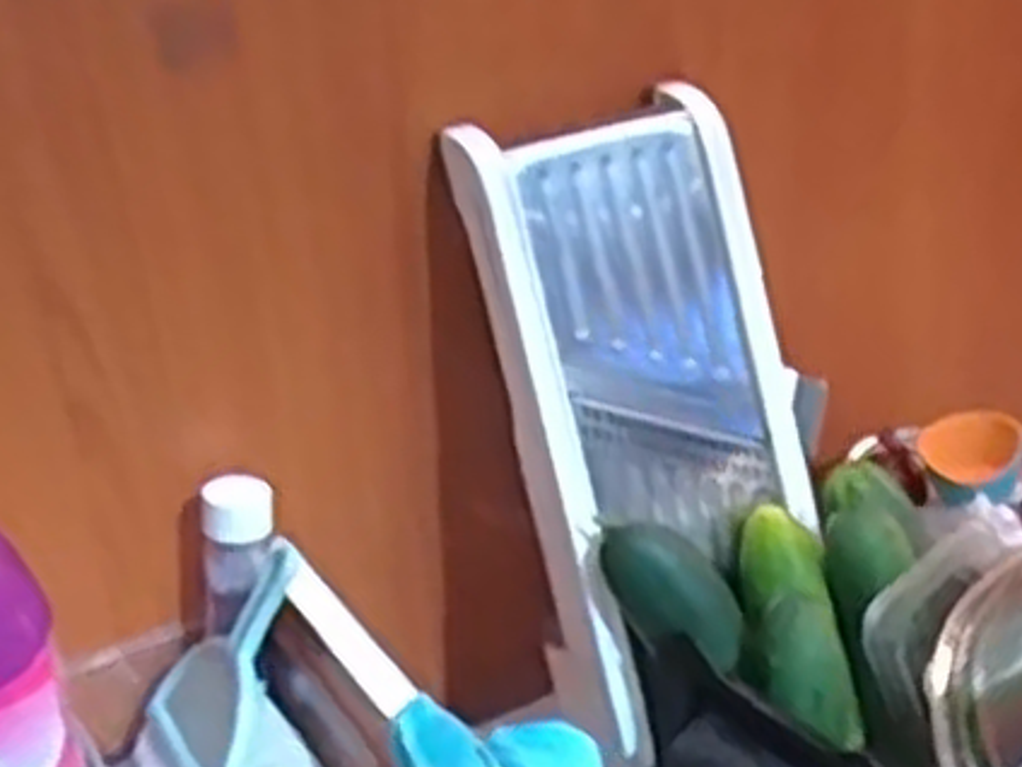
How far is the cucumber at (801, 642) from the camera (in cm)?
76.2
